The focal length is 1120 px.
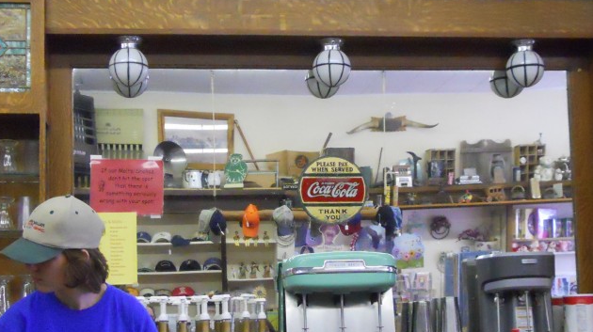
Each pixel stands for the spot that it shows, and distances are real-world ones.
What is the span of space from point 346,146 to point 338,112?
5.7 inches

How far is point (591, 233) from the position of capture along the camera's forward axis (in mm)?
4628

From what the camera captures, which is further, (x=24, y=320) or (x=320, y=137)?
(x=320, y=137)

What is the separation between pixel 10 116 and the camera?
4.17 m

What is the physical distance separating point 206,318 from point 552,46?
1849 millimetres

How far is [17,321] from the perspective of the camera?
9.99 feet

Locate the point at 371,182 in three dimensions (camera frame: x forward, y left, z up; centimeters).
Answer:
(454, -30, -7)

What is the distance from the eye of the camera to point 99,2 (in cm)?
427

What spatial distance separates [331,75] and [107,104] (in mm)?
899

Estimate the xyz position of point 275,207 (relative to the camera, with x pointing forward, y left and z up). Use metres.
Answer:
(4.49, 0.08, -0.16)

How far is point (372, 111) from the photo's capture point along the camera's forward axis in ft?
15.1

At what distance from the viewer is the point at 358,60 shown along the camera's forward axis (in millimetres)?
4615

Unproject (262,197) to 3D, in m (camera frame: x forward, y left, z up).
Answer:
(4.49, 0.14, -0.13)

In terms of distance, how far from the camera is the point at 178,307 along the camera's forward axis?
13.2ft

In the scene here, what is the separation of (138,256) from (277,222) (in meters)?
0.56

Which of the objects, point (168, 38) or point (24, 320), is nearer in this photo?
point (24, 320)

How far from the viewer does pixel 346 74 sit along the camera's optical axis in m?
4.44

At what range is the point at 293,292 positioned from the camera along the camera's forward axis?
13.3ft

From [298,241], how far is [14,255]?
1.71 meters

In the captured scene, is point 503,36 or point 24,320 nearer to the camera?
point 24,320

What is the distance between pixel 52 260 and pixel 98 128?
150cm
